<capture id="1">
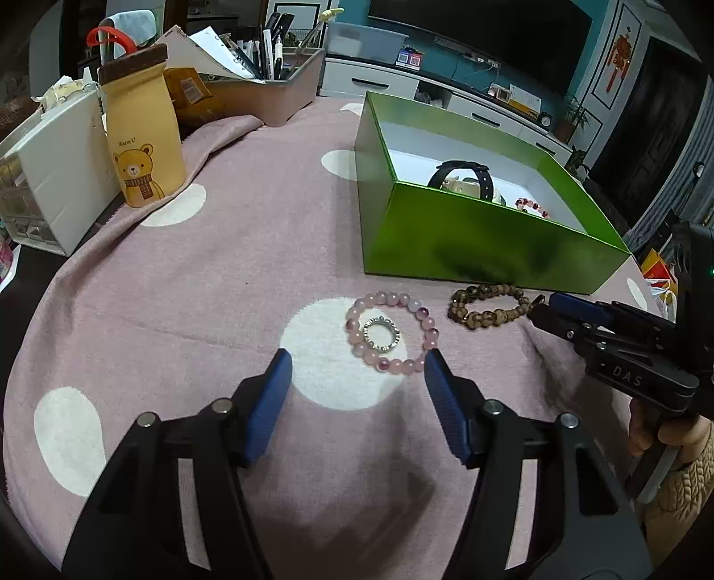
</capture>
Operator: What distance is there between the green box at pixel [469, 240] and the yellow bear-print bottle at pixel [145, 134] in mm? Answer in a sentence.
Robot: The distance separating the green box at pixel [469, 240] and the yellow bear-print bottle at pixel [145, 134] is roughly 258 mm.
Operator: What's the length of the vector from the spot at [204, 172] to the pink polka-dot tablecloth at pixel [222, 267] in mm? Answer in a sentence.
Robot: A string stretched from the spot at [204, 172] to the pink polka-dot tablecloth at pixel [222, 267] would measure 131 mm.
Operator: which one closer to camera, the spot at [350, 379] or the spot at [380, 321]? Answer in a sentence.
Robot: In the depth comparison of the spot at [350, 379] and the spot at [380, 321], the closer one is the spot at [350, 379].
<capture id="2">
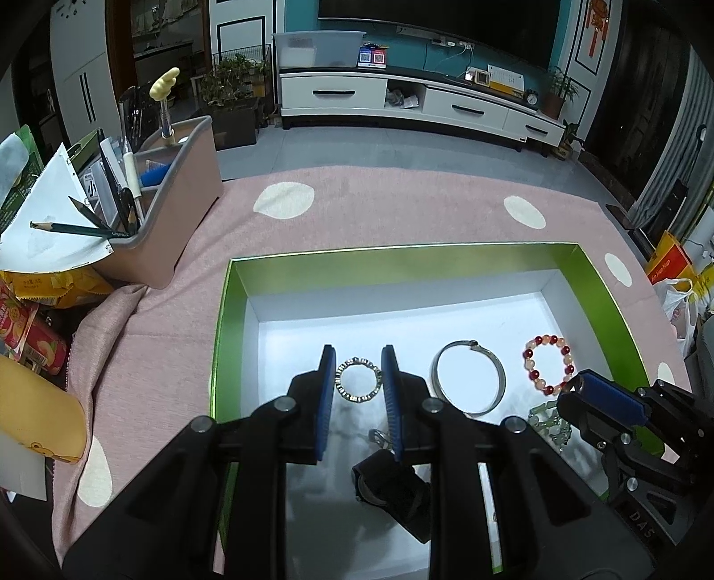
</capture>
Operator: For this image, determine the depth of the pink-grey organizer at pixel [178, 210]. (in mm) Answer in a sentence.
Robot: The pink-grey organizer at pixel [178, 210] appears at a camera distance of 222 mm.
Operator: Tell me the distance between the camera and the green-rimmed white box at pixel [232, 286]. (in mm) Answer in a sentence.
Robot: The photo places the green-rimmed white box at pixel [232, 286] at a depth of 143 mm.
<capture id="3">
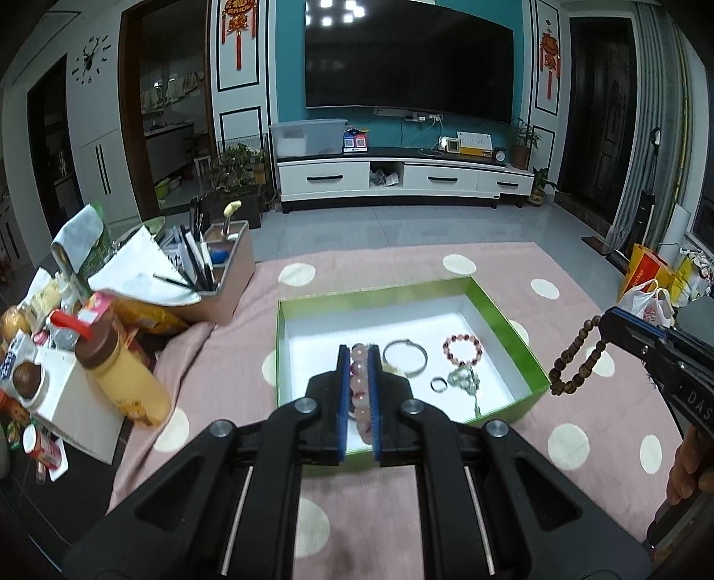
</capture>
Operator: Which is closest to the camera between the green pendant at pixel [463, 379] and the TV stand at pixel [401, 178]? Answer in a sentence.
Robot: Of the green pendant at pixel [463, 379] and the TV stand at pixel [401, 178], the camera is closer to the green pendant.
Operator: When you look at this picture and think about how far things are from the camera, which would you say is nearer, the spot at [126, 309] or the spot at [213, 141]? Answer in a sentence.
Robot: In this photo, of the spot at [126, 309] and the spot at [213, 141], the one closer to the camera is the spot at [126, 309].
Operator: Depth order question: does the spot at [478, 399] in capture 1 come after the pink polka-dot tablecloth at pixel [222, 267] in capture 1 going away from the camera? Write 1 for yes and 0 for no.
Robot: 0
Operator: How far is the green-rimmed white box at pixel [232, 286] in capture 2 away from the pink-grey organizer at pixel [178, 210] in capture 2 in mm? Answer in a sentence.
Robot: Measured point to point, the green-rimmed white box at pixel [232, 286] in capture 2 and the pink-grey organizer at pixel [178, 210] in capture 2 are 151 mm apart.
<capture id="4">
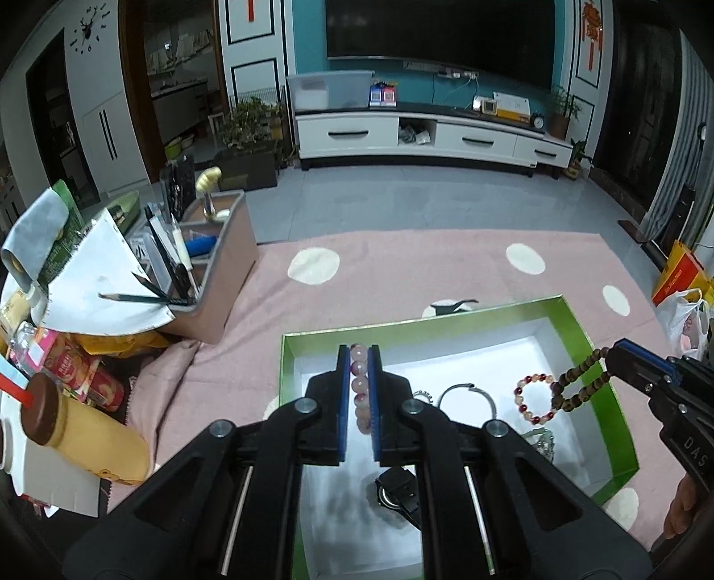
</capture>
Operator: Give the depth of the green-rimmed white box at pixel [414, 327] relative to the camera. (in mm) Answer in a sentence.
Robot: The range from the camera to the green-rimmed white box at pixel [414, 327] is 220 mm.
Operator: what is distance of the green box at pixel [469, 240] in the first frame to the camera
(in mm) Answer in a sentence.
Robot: The z-distance from the camera to the green box at pixel [469, 240] in the first frame is 164 mm.
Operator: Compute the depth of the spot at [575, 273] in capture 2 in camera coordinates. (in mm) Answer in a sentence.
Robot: The spot at [575, 273] in capture 2 has a depth from the camera of 191 mm.
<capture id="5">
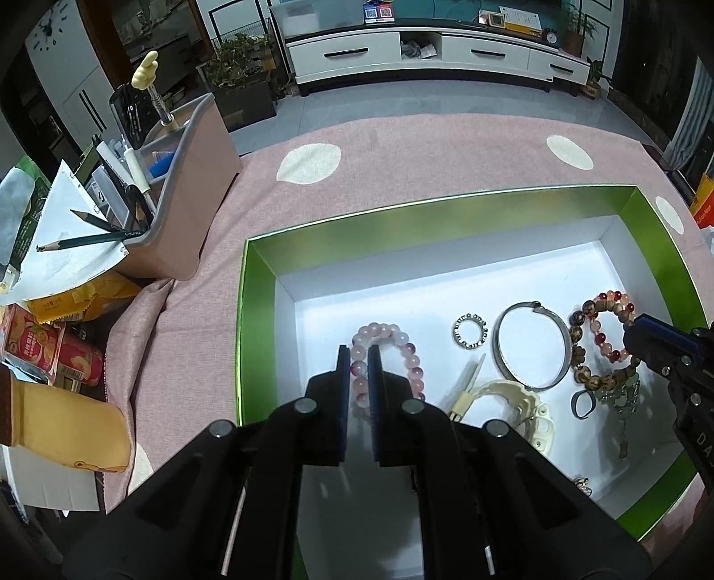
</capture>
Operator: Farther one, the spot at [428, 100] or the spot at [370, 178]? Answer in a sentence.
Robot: Of the spot at [428, 100] and the spot at [370, 178], the camera is farther from the spot at [428, 100].
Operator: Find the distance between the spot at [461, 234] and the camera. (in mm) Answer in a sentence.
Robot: Judging by eye, the spot at [461, 234] is 147 mm from the camera.
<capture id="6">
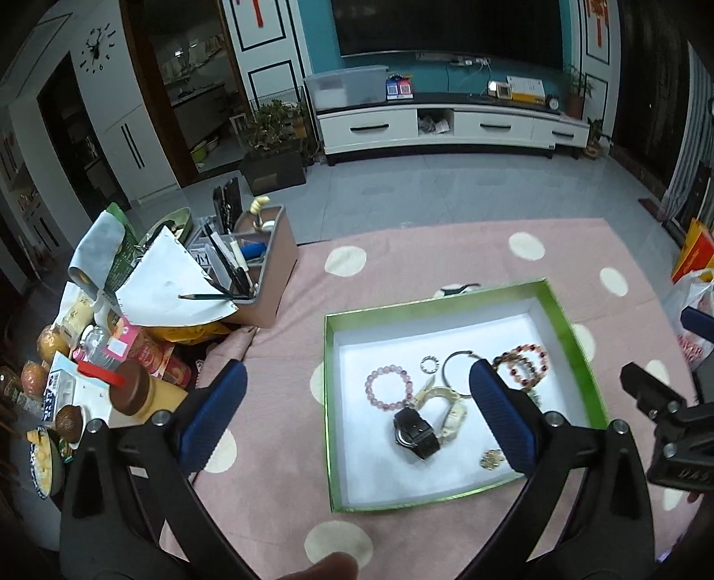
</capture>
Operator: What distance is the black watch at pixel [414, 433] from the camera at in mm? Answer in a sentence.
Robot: The black watch at pixel [414, 433] appears at a camera distance of 212 mm.
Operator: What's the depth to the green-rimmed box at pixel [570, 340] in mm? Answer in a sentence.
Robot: The green-rimmed box at pixel [570, 340] has a depth from the camera of 237 mm.
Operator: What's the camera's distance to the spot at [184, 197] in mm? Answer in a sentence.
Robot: The spot at [184, 197] is at a depth of 1908 mm.
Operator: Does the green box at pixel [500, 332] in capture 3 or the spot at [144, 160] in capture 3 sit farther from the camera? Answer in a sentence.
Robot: Between the green box at pixel [500, 332] in capture 3 and the spot at [144, 160] in capture 3, the object deeper in the scene is the spot at [144, 160] in capture 3.
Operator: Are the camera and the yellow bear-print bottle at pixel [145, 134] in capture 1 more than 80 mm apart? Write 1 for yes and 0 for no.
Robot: 1
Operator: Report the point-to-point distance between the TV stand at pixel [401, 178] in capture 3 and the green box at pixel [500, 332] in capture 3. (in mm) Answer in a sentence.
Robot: The estimated distance from the green box at pixel [500, 332] in capture 3 to the TV stand at pixel [401, 178] in capture 3 is 1695 mm.
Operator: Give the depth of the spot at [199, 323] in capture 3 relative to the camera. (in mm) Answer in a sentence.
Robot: Looking through the camera, the spot at [199, 323] in capture 3 is about 374 mm away.
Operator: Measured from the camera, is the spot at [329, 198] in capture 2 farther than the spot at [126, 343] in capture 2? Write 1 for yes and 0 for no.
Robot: 1
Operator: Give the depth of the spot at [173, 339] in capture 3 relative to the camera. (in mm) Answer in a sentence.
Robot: Seen from the camera, the spot at [173, 339] in capture 3 lies at a depth of 340 mm.
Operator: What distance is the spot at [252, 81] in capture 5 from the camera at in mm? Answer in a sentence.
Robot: The distance from the camera to the spot at [252, 81] in capture 5 is 1124 mm.
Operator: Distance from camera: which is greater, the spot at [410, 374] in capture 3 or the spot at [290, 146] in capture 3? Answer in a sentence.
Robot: Comparing the spot at [410, 374] in capture 3 with the spot at [290, 146] in capture 3, the object at greater depth is the spot at [290, 146] in capture 3.
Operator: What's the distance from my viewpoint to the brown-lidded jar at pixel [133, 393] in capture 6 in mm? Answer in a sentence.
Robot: From the lens, the brown-lidded jar at pixel [133, 393] in capture 6 is about 185 mm away.
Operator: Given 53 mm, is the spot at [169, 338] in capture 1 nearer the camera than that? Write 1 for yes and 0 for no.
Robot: 0
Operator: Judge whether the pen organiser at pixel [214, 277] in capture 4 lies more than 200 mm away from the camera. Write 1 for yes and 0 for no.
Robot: 1
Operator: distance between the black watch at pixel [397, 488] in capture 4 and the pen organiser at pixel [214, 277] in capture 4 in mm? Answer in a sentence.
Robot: The real-world distance between the black watch at pixel [397, 488] in capture 4 and the pen organiser at pixel [214, 277] in capture 4 is approximately 264 mm.
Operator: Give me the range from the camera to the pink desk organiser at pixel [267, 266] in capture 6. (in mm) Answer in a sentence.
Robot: The pink desk organiser at pixel [267, 266] in capture 6 sits 373 mm from the camera.
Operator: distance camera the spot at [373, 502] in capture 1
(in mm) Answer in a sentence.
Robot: Along the camera's viewing axis, the spot at [373, 502] in capture 1 is 102 mm out.
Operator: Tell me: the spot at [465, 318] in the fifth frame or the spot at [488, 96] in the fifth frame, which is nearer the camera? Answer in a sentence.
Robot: In the depth comparison of the spot at [465, 318] in the fifth frame and the spot at [488, 96] in the fifth frame, the closer one is the spot at [465, 318] in the fifth frame.
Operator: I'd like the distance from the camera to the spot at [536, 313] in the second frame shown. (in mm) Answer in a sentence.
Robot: The spot at [536, 313] in the second frame shown is at a depth of 224 mm.
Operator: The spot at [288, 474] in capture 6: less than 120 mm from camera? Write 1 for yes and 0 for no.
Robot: 0
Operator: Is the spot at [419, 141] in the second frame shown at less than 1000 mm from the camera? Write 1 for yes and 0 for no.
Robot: 0
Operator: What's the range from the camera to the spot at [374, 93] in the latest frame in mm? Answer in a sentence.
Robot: The spot at [374, 93] in the latest frame appears at a camera distance of 1369 mm.
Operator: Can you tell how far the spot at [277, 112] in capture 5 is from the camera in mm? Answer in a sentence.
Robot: Measured from the camera, the spot at [277, 112] in capture 5 is 1284 mm away.
